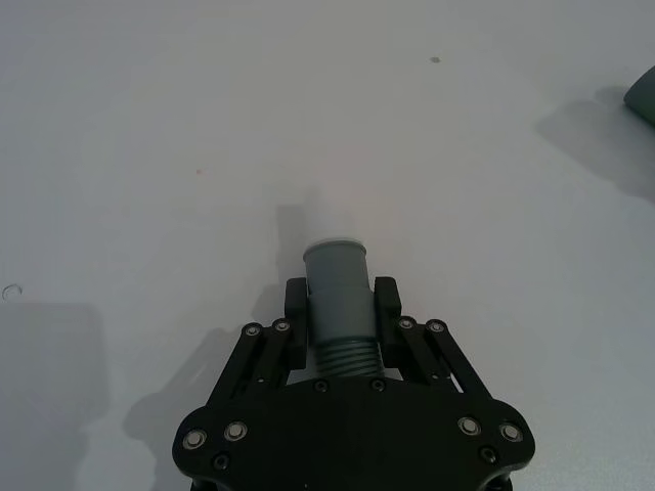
Q1. Which has the lower depth value, the spot at pixel (335, 268) or the spot at pixel (607, 278)?
A1. the spot at pixel (335, 268)

Q2. Between the spot at pixel (424, 264) and the smooth cuff at pixel (337, 261), how far is it? (in millimetres)
A2. 43mm

Q3. The smooth cuff at pixel (337, 261) is how far from the camera? (in millimetres)
A3. 158mm

Q4. How far is the spot at pixel (271, 300) from me, looking through this camera? (in millimetres)
A4. 164mm

Q5. Find the real distance, not the image one, between the spot at pixel (271, 300) and the spot at pixel (136, 187). (in millimetres)
A5. 79mm

Q6. Tell me how far into the scene the spot at pixel (424, 264) sits, measured from the camera. (in millimetres)
A6. 176mm

